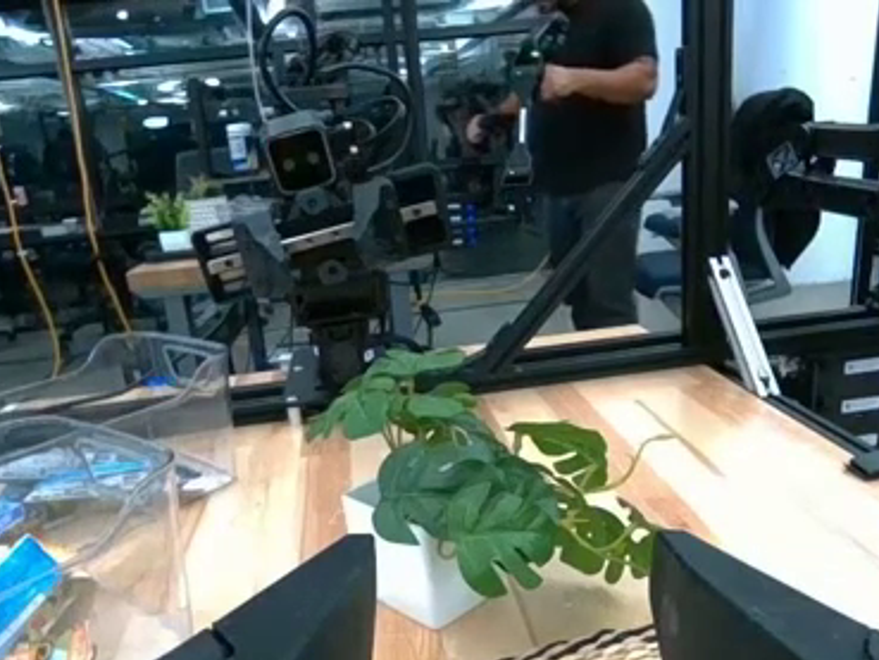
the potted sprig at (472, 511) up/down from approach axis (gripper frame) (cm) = down 9
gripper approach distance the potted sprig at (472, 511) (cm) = 20
